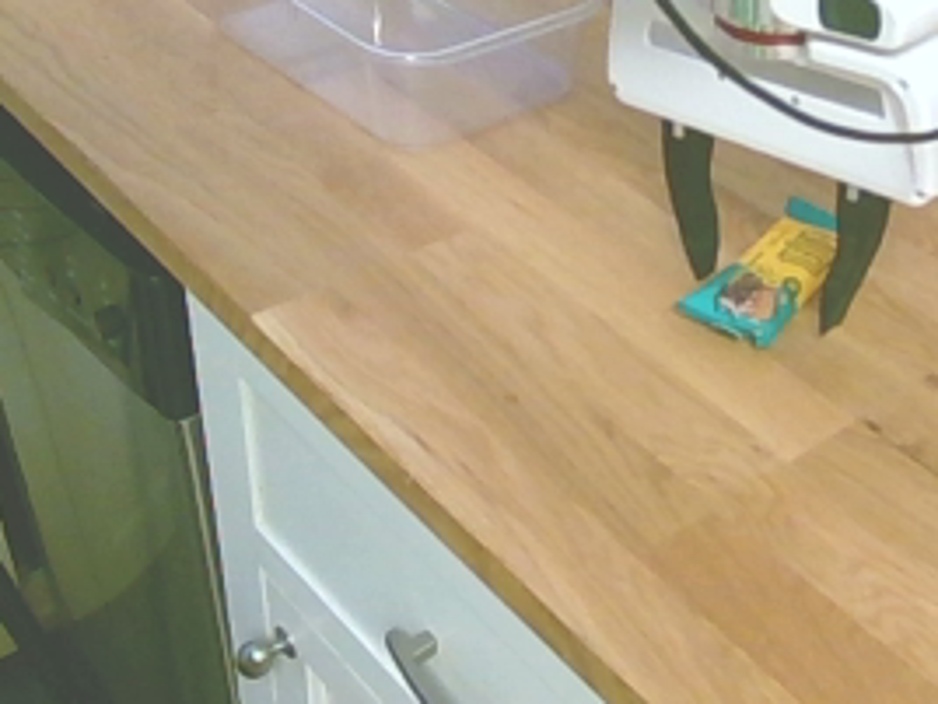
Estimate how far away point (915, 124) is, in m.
0.61
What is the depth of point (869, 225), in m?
0.68
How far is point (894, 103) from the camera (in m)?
0.61
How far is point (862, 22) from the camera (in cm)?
58.8
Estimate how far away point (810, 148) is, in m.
0.66
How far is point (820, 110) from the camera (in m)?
0.64
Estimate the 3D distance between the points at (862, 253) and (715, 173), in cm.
9.6
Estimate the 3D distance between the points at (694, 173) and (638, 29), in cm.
8.3
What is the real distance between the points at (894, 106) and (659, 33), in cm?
14.1
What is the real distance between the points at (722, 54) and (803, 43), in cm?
5.3
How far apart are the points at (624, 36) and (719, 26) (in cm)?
7.3
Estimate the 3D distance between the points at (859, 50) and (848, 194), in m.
0.09
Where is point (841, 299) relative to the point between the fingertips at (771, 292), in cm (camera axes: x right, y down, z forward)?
3.2, 0.5, -4.6
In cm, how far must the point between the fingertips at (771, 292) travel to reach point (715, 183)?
6.7
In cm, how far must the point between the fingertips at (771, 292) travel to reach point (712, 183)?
6.9
